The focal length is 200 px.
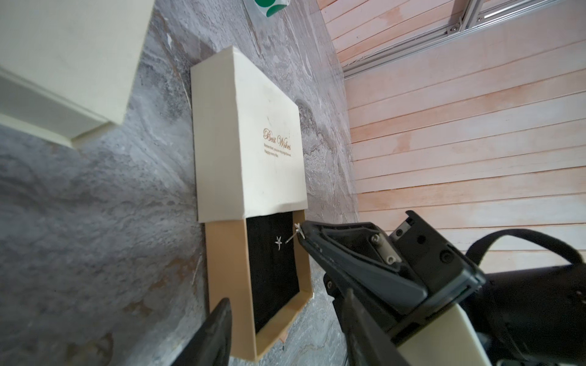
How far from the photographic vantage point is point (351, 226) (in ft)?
0.536

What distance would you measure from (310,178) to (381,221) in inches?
21.53

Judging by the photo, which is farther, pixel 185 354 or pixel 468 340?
pixel 468 340

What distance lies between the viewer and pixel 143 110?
0.334 feet

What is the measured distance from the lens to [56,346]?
6.8cm

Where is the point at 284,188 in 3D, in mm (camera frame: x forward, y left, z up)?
(148, 2, -1)

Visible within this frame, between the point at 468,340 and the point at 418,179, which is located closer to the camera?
the point at 468,340

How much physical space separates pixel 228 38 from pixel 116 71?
13.4 centimetres

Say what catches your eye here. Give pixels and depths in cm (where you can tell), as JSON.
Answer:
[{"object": "earring", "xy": [297, 226]}, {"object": "drawer-style jewelry box", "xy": [250, 143], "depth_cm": 11.8}]

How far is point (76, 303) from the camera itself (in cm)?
7.3

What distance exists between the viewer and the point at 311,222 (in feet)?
0.453

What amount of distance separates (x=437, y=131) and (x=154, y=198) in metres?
0.818

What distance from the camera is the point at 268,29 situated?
0.236 m

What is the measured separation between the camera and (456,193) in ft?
2.127

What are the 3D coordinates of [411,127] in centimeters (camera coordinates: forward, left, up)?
(70.6, -42.6, 19.1)

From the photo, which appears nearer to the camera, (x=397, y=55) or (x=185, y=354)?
(x=185, y=354)

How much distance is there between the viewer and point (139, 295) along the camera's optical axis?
0.297 ft

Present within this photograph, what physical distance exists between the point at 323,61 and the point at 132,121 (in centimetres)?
46.9
